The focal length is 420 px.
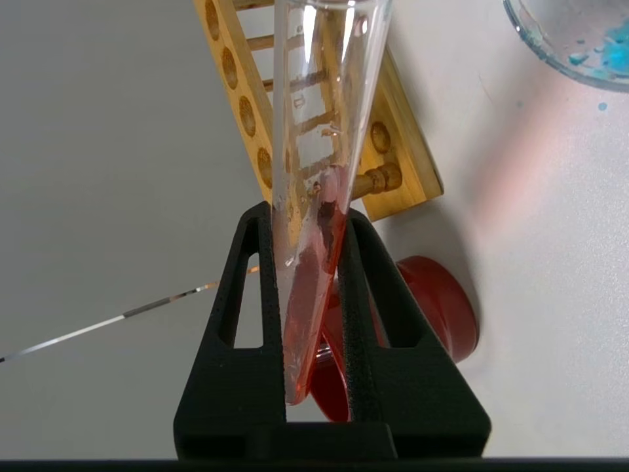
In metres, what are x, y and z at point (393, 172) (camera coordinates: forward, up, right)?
(0.248, 0.037, 0.044)

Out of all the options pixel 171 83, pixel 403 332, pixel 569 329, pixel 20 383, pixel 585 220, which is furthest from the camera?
pixel 171 83

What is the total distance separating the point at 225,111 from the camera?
1.445 ft

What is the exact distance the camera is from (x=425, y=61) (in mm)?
223

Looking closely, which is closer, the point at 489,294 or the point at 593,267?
the point at 593,267

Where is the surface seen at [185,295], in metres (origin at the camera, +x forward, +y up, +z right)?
(0.402, -0.058, -0.126)

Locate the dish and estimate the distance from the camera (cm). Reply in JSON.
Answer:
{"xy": [534, 40], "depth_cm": 12.9}

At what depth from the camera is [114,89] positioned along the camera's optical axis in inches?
15.89

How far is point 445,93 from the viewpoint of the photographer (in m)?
0.218

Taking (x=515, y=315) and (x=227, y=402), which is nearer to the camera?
(x=227, y=402)

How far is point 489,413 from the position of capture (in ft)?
0.896

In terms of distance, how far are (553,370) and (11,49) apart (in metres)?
0.501

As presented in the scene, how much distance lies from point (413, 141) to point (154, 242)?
0.269 m

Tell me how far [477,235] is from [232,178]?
0.271 m

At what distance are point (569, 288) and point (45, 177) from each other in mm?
412

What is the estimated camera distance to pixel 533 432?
245 millimetres

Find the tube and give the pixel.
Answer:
(312, 256)

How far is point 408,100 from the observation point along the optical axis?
0.794 feet

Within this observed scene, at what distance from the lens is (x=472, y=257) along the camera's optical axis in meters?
0.240
